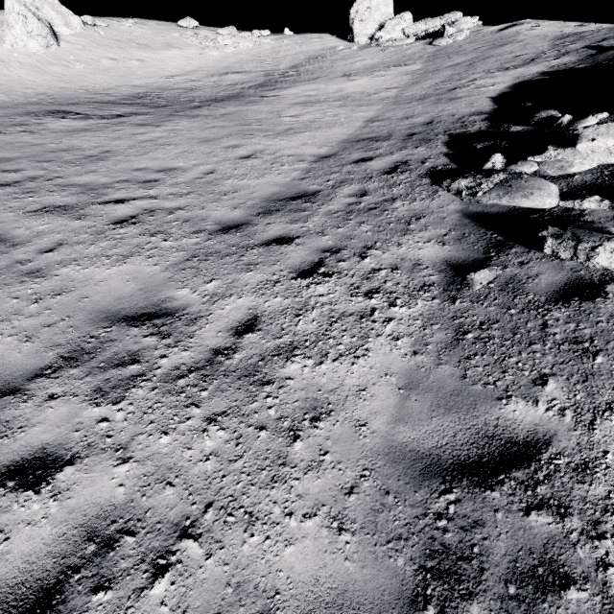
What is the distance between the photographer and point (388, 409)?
120 inches

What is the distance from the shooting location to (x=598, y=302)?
345cm

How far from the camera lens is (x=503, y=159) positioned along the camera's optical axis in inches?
247

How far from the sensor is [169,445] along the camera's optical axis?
9.18ft

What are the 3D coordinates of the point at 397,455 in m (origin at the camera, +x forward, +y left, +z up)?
(2.73, -0.81, -1.32)

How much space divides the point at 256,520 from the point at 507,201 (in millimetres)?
5953

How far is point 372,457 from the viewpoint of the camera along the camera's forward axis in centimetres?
272

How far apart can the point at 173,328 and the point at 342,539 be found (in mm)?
2916

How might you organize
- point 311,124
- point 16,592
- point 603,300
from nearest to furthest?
point 16,592
point 603,300
point 311,124

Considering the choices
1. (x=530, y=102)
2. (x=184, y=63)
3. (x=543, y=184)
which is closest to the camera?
(x=543, y=184)

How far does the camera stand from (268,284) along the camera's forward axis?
439 centimetres

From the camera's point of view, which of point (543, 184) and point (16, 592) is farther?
point (543, 184)

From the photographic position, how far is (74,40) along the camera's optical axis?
20719mm

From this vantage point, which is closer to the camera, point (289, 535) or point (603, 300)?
point (289, 535)

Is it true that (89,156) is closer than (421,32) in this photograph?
Yes

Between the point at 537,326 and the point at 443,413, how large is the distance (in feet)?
5.13

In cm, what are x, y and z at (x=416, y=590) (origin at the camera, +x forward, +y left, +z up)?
(205, -73, -189)

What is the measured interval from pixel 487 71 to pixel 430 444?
52.6ft

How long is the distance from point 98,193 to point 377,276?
6.75 metres

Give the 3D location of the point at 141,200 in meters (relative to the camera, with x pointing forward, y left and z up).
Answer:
(6.78, 3.65, 2.36)

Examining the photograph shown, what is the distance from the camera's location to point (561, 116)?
23.8ft

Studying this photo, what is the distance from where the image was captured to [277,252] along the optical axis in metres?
4.98

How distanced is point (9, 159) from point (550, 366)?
1331 centimetres
